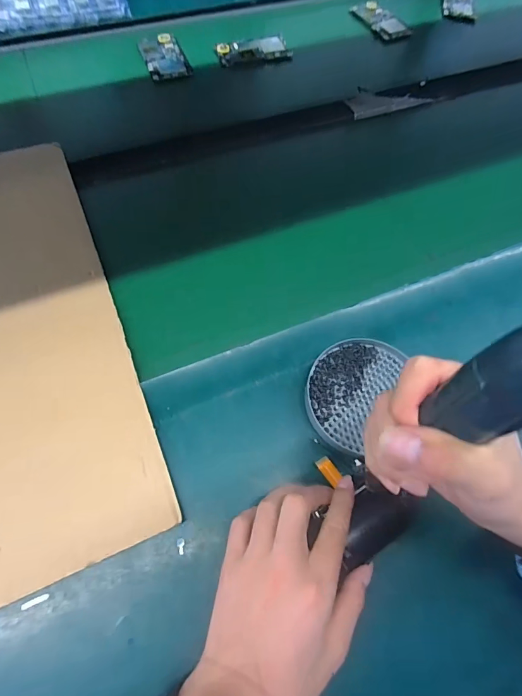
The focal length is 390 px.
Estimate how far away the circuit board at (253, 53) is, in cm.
66.3
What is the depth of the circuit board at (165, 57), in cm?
64.2
